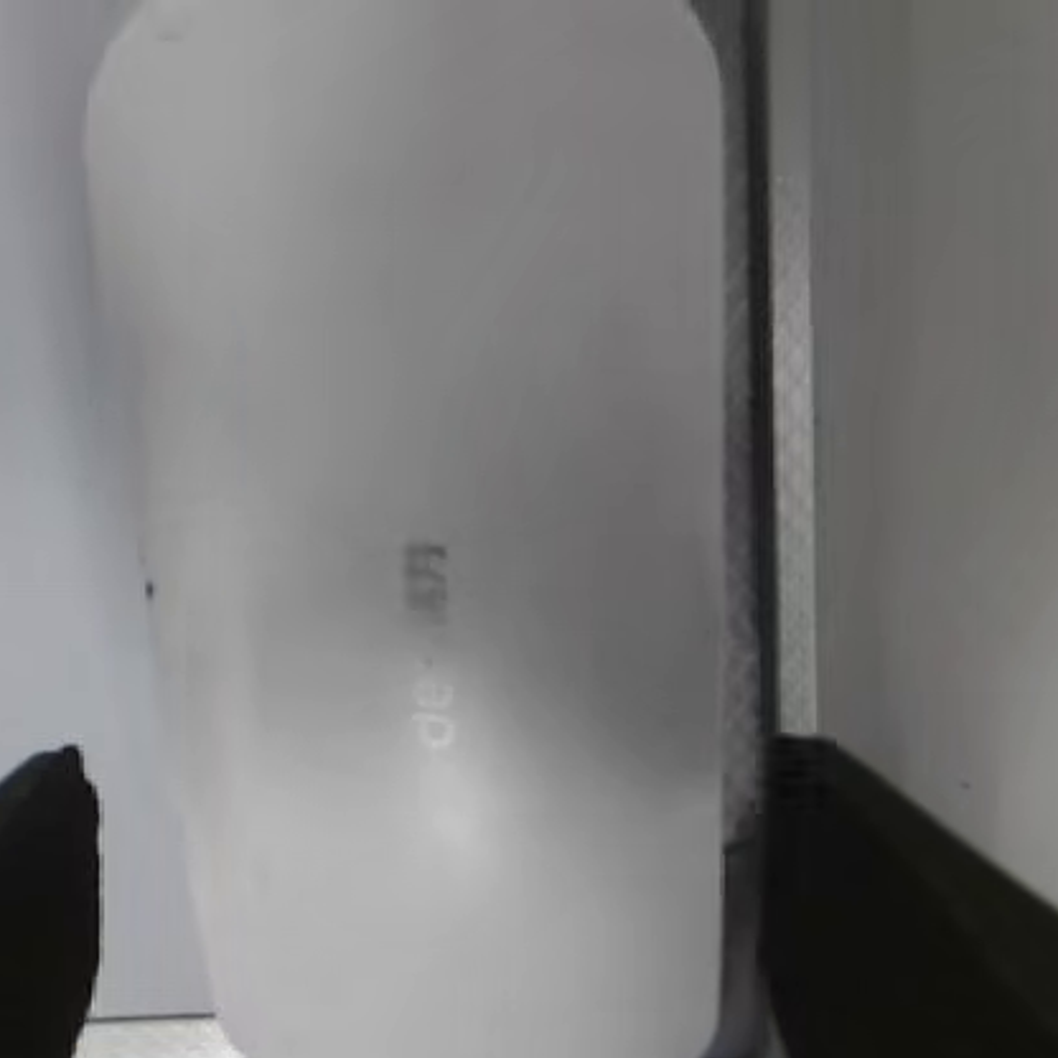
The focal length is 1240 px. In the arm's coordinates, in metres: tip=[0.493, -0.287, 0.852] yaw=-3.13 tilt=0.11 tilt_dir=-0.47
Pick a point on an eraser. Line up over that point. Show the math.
Eraser: at (418, 509)
Spot straight below the gripper: (435, 744)
Gap right in the picture ≈ -0.003 m
Gap up in the picture ≈ 0.027 m
Picture right, in the arm's axes = (cos(yaw), sin(yaw)) = (cos(-3.13), sin(-3.13)) = (-1.000, -0.012)
Picture up, in the arm's axes = (-sin(yaw), cos(yaw)) = (0.012, -1.000)
Move = gap right × picture right + gap up × picture up = -0.003 × (-1.000, -0.012) + 0.027 × (0.012, -1.000) = (0.003, -0.027) m
New position = tip + move = (0.493, -0.287) + (0.003, -0.027) = (0.496, -0.314) m
Length of the move = √(0.003² + (-0.027)²) = 0.027 m
Already lined up (within 0.02 m)? 0.027 ≥ 0.02, so no
